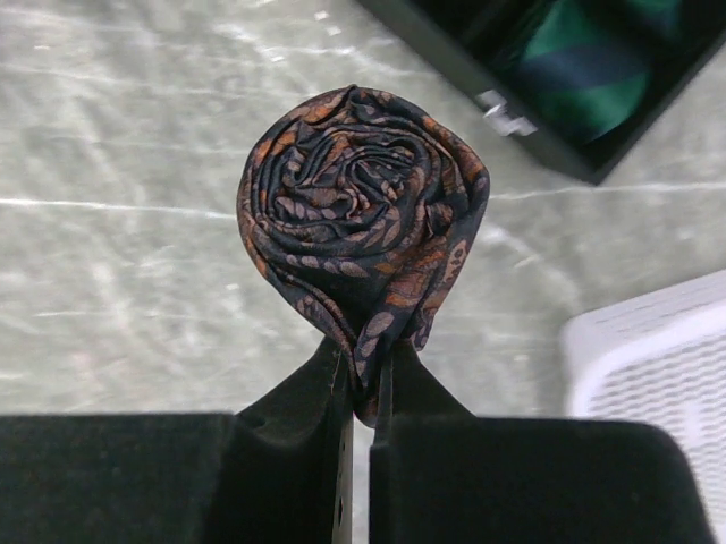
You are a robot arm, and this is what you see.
Of the two, point x=366, y=282 and point x=537, y=283, the farther is point x=537, y=283.
The z-distance from the camera to point x=638, y=346 is 25 cm.
The Euclidean distance from point x=692, y=172 to point x=366, y=282 measures 32 cm.
Of point x=692, y=172 and point x=592, y=387, the more distant from the viewpoint is point x=692, y=172.
Looking through the camera, point x=506, y=54 is about 23 cm away.
